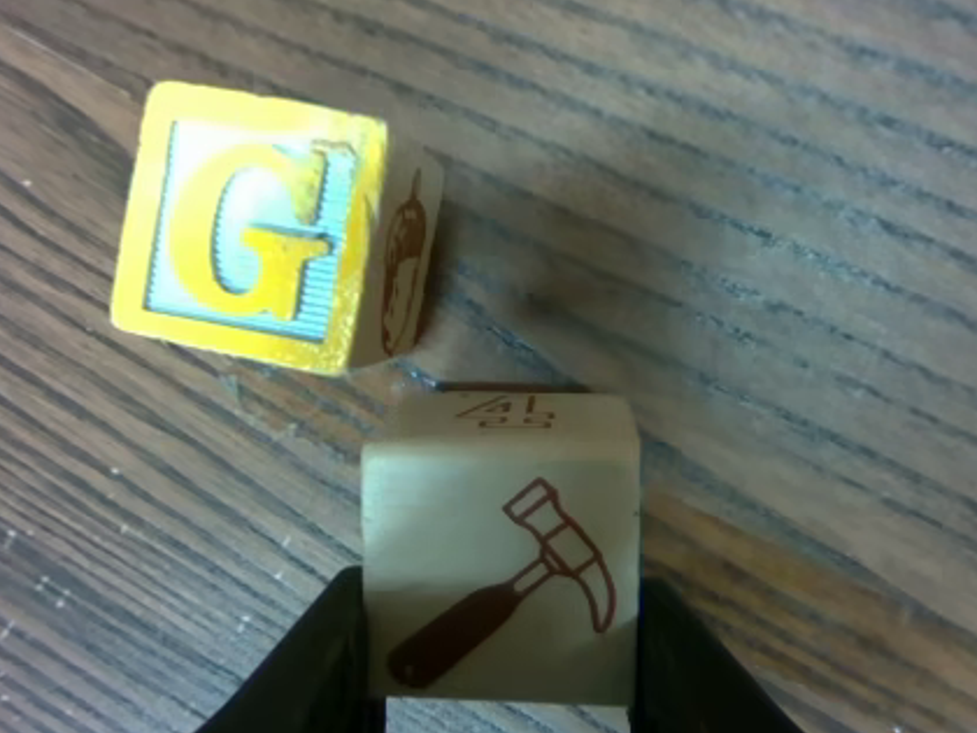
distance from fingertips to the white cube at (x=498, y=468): 1 inch
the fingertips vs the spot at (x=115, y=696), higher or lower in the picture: higher
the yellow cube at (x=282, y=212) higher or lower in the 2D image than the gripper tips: higher
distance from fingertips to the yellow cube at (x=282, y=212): 2 inches
